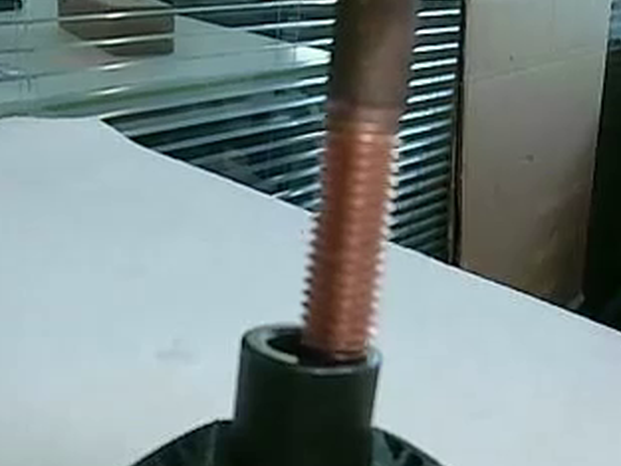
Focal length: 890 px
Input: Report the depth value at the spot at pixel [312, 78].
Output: approx. 110.2 cm
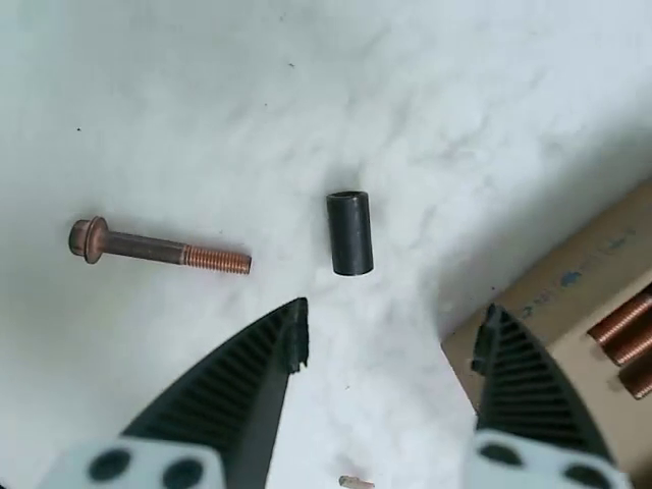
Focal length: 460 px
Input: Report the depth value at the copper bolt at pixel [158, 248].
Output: approx. 19.4 cm
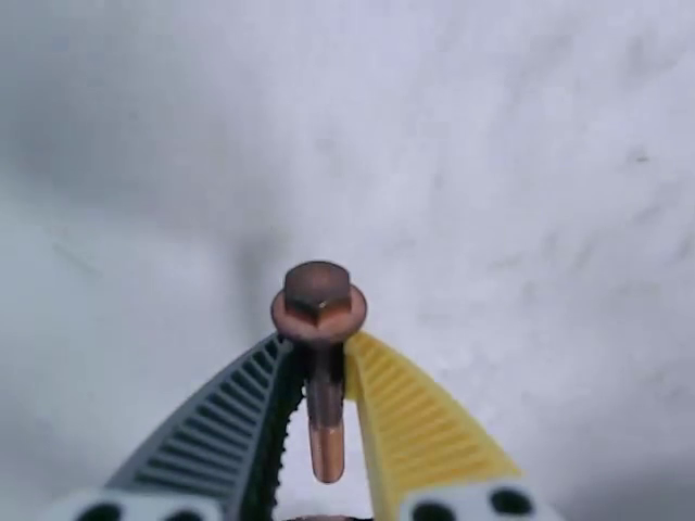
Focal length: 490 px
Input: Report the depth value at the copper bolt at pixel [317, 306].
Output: approx. 10.3 cm
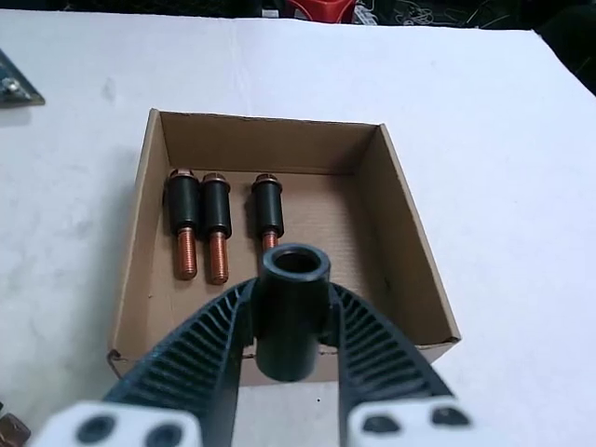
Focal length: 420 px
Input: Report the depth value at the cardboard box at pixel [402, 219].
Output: approx. 24.4 cm
